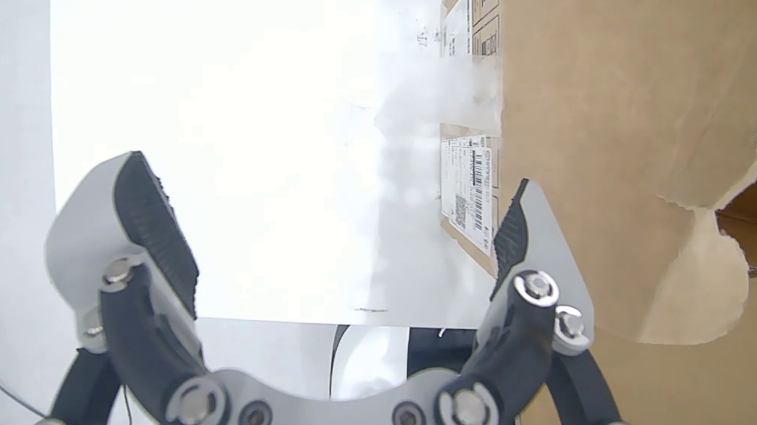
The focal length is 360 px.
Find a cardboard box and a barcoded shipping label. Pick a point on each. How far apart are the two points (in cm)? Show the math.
Cardboard box: at (648, 13), depth ~ 13.6 cm
Barcoded shipping label: at (467, 160), depth ~ 29.5 cm
Gap across the image ~ 5.9 cm
Depth gap = 29.5 - 13.6 = 15.9 cm
Distance = sqrt(gap across the image**2 + depth gap**2) = sqrt(5.9**2 + 15.9**2) = 17.0 cm
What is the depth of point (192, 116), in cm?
39.0
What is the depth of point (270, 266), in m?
0.401
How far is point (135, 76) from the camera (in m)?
0.388
